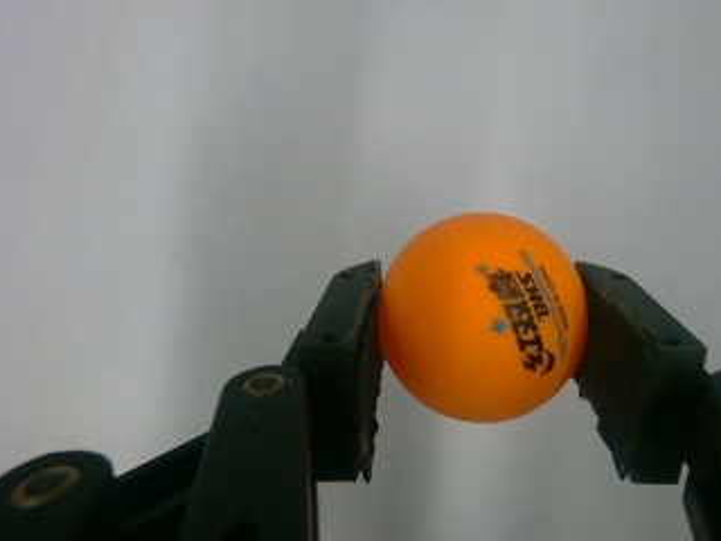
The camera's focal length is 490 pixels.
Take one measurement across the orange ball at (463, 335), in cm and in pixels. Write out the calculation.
True span ≈ 3.4 cm
Edge pixels: (408, 391), (555, 244)
Span in the image = sqrt((555 - 408)^2 + (391 - 244)^2) = 208 px
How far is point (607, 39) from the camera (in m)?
0.195
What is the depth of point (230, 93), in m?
0.208
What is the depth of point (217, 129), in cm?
20.8
